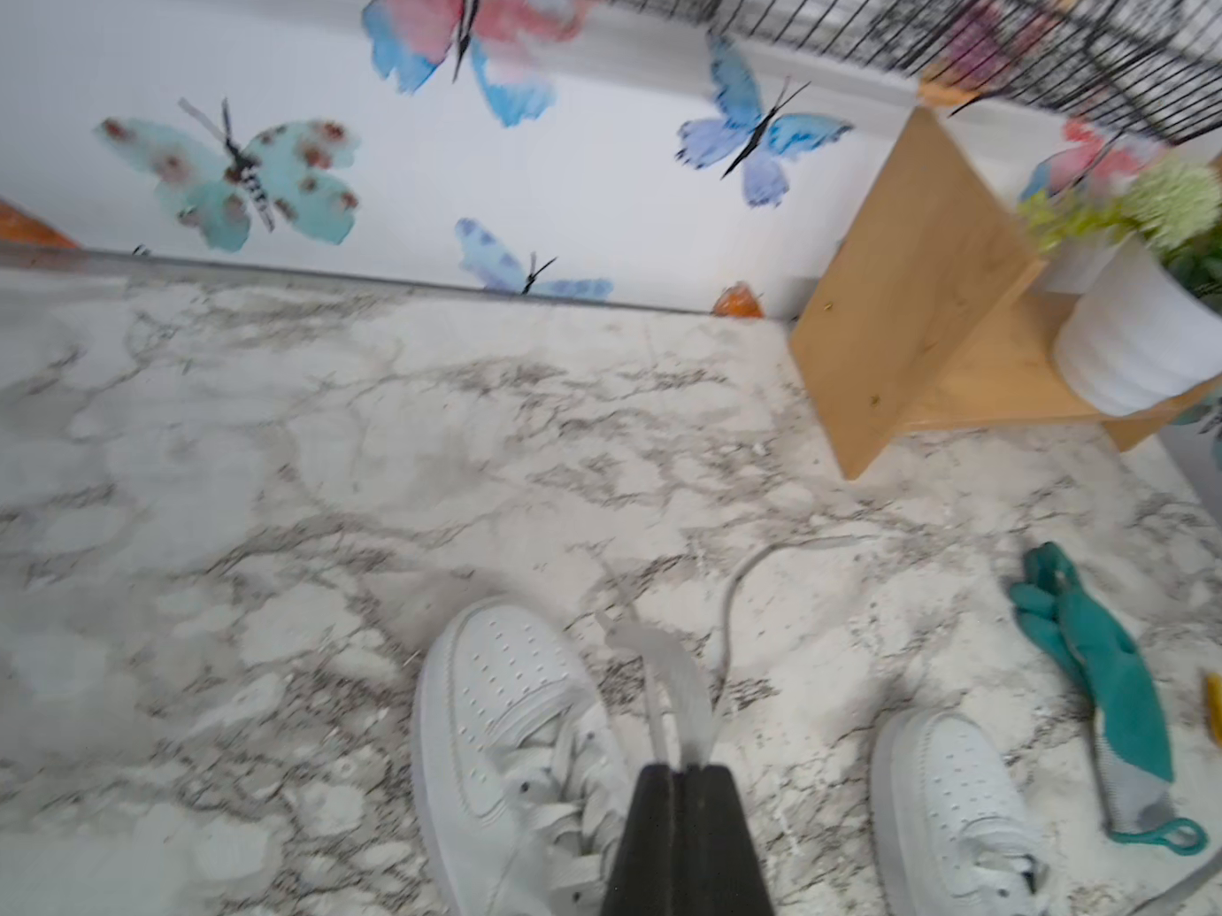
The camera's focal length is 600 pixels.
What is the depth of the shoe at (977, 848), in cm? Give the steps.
True span ≈ 9.0 cm
Opposite edges: (882, 879), (1037, 830)
Span in pixels = √((1037 - 882)² + (879 - 830)²) = 163 px
Depth = focal length · true span / span in pixels = 600 · 9.0 / 163 = 33.1 cm
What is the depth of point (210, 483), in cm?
37.1
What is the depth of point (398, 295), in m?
0.487
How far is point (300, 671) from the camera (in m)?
0.331
